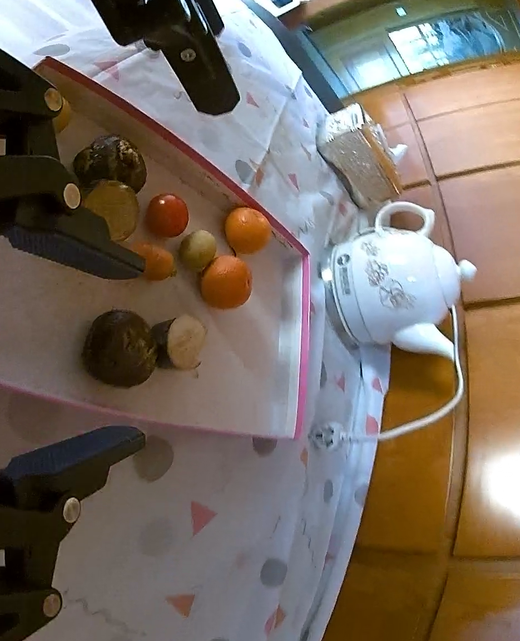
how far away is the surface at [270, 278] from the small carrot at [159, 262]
It's about 144 millimetres.

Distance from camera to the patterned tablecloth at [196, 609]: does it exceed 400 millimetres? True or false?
False

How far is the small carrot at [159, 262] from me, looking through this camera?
Roughly 202 millimetres.

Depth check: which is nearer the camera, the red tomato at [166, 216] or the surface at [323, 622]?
The red tomato at [166, 216].

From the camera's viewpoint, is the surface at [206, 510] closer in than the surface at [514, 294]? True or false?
True

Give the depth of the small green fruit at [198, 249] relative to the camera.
It's 231 millimetres away.

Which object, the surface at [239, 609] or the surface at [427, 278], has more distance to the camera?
The surface at [427, 278], by depth.

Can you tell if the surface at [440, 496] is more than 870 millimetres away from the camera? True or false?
False

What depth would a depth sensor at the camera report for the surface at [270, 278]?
Roughly 327 millimetres from the viewpoint.

